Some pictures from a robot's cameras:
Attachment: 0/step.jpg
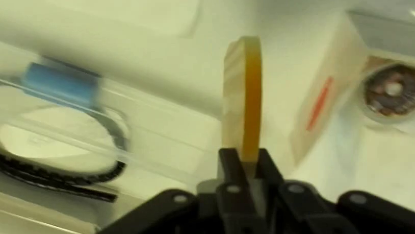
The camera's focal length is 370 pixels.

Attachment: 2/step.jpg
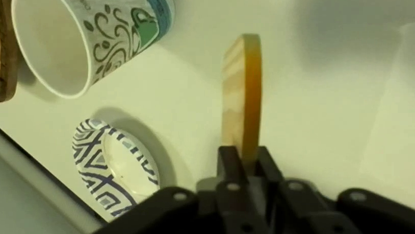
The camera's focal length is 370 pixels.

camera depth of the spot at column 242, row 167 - 15cm.
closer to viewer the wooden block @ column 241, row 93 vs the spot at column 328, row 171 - The wooden block @ column 241, row 93.
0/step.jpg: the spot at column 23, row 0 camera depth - 31cm.
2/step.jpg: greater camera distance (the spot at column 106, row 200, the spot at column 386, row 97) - The spot at column 106, row 200.
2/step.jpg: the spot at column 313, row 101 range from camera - 30cm.
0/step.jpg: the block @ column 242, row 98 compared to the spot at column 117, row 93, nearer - The block @ column 242, row 98.
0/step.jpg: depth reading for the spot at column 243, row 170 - 15cm.
